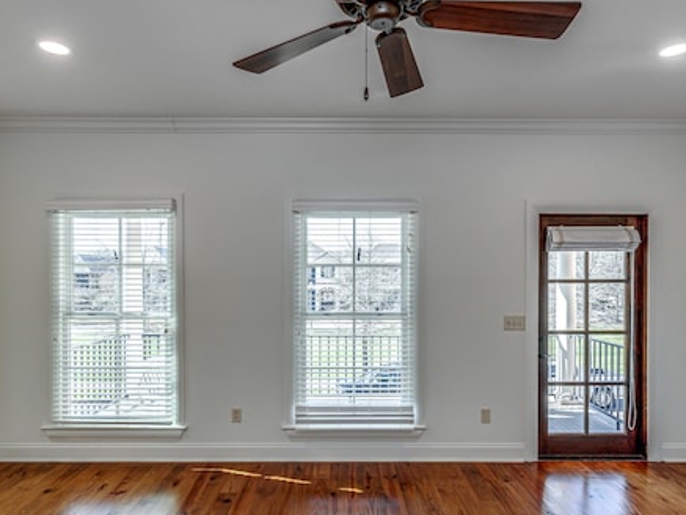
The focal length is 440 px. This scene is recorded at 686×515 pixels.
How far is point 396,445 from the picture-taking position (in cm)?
340

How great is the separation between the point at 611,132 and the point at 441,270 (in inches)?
67.6

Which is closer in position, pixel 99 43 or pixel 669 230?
pixel 99 43

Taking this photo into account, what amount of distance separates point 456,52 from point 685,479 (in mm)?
3366

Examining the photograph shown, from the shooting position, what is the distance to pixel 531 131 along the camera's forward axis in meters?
3.54

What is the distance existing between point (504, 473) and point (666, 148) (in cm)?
283

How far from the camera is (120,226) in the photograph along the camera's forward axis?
3.47m

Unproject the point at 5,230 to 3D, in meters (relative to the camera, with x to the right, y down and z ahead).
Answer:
(-2.66, -0.21, 3.46)

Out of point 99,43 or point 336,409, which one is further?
point 336,409

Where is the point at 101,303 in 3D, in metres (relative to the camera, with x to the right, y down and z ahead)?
(-1.92, 0.37, 3.45)

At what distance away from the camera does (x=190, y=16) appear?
6.98 feet

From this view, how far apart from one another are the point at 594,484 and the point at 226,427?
2.74 m

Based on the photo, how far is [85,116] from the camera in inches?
136

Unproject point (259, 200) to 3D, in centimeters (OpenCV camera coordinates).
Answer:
(-66, -45, 352)

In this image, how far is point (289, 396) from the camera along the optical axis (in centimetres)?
341

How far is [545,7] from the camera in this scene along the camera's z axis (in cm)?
159

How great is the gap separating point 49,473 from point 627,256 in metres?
4.77

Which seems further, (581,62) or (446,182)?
(446,182)

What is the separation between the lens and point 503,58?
253 centimetres

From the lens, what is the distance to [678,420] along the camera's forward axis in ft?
11.3

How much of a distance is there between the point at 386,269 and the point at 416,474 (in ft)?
5.14
